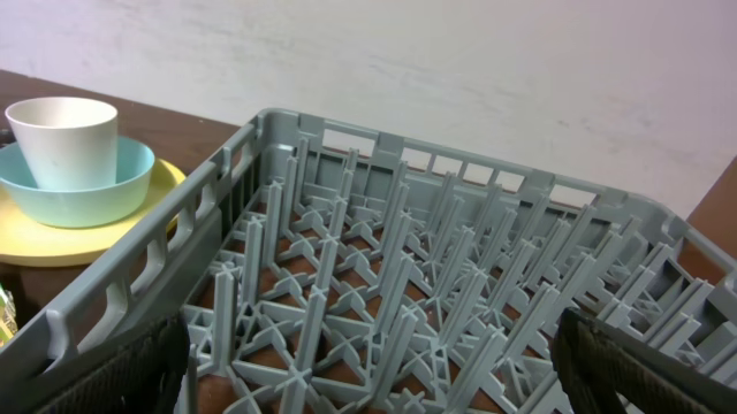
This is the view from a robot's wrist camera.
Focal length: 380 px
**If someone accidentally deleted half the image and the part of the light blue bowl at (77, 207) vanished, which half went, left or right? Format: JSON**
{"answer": "left"}

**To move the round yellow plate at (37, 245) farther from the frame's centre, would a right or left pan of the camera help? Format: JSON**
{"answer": "right"}

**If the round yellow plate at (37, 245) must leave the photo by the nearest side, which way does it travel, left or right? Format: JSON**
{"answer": "left"}

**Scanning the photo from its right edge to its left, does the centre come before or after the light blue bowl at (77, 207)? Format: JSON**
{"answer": "before"}

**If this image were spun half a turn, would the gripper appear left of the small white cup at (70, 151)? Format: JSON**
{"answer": "yes"}

